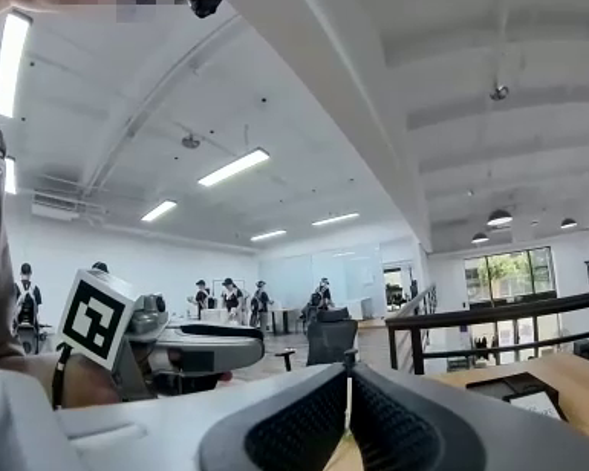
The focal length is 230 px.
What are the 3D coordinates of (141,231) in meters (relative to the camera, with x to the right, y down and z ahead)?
(-3.797, -0.144, 5.514)

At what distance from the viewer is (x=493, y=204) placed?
5.266 m

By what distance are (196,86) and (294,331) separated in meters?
5.658

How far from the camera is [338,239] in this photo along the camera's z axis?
20.546ft

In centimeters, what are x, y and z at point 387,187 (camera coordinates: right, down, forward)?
(91.9, -50.4, 218.0)

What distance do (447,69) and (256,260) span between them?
21.806 ft

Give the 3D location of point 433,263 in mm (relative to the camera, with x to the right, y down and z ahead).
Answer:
(4102, 808, 5987)

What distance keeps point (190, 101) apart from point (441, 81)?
3.304 m

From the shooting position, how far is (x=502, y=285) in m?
4.872

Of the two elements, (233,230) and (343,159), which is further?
(233,230)

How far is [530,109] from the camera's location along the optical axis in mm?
2269

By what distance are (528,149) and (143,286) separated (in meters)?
9.192

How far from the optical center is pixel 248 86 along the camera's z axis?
2.757 metres

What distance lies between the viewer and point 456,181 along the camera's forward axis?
184.68 inches

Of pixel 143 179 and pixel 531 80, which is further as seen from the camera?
pixel 143 179

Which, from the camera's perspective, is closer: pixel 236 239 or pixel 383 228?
pixel 383 228

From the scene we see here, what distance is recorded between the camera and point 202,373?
0.614ft

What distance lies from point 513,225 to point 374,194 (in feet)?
14.930

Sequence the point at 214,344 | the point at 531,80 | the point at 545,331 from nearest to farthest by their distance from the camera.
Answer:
the point at 214,344 < the point at 531,80 < the point at 545,331

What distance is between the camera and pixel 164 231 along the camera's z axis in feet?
19.318

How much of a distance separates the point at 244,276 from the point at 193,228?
1.988 m

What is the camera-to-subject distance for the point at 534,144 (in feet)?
9.684

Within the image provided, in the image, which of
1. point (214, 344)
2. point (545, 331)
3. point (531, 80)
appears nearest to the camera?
point (214, 344)
